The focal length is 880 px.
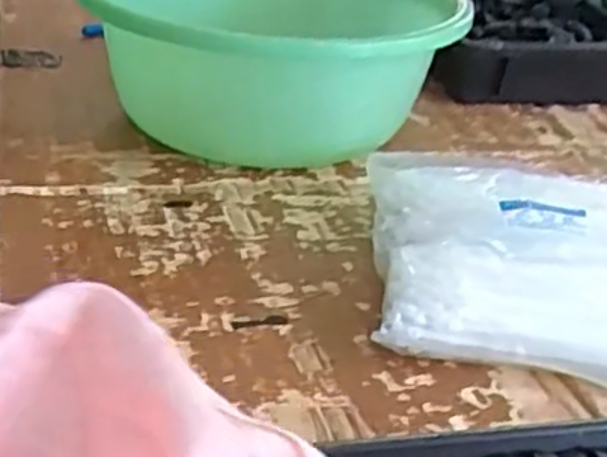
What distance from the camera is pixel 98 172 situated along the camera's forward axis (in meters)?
0.673

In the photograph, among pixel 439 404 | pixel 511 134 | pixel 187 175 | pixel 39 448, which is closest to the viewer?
pixel 39 448

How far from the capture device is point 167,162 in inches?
27.87

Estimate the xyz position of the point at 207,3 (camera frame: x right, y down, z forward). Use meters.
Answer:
(-0.093, -0.215, 0.859)

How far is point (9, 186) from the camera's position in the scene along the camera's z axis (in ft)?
2.103

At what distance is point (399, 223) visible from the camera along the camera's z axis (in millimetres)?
597

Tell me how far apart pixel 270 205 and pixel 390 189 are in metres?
0.090

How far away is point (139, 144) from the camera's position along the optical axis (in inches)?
29.05

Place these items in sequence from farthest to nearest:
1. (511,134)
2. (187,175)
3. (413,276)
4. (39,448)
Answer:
(511,134), (187,175), (413,276), (39,448)

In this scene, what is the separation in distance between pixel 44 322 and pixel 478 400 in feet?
0.966

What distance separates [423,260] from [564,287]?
0.263ft

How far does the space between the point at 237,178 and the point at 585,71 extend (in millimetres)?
396

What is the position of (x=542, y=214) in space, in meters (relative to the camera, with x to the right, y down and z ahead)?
(0.150, -0.008, 0.582)

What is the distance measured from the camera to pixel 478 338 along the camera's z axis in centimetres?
49.7

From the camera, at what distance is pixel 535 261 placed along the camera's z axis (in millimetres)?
545

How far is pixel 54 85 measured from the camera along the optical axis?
847 millimetres

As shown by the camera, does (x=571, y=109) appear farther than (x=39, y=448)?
Yes

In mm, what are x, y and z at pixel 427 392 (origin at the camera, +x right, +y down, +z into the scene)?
(66, 88, 480)

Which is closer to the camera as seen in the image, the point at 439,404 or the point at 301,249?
the point at 439,404

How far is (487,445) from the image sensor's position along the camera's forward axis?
415 millimetres

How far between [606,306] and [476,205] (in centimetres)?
11.4

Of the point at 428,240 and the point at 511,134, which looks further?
the point at 511,134

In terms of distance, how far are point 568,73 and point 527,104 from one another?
46mm
